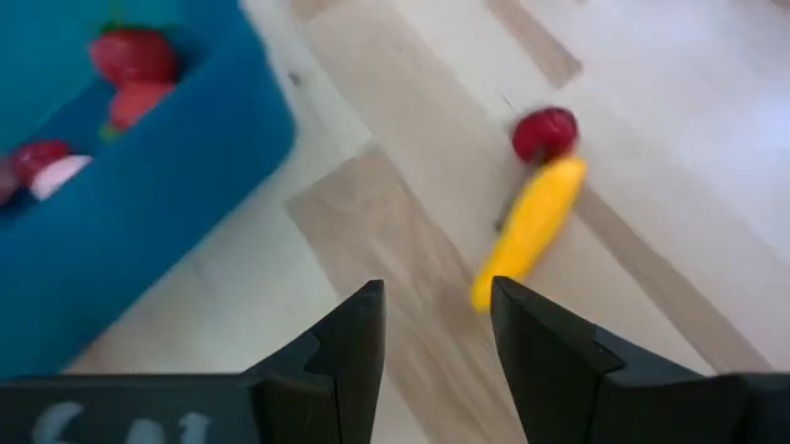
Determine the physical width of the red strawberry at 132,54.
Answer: roughly 2.2 centimetres
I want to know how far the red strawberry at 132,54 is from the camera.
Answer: roughly 16.2 centimetres
